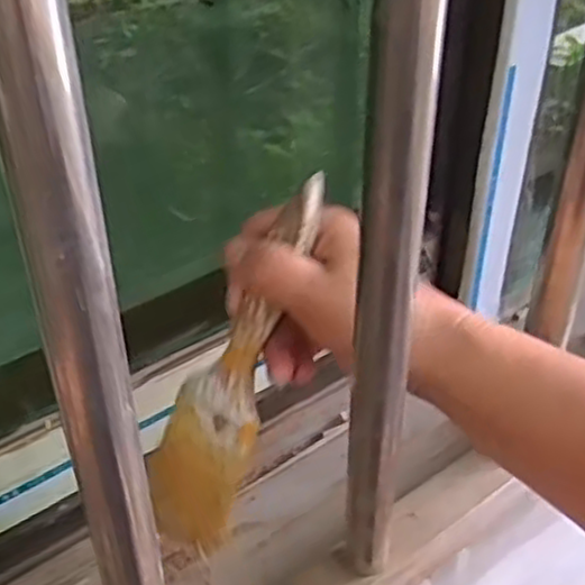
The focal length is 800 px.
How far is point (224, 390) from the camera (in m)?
0.365
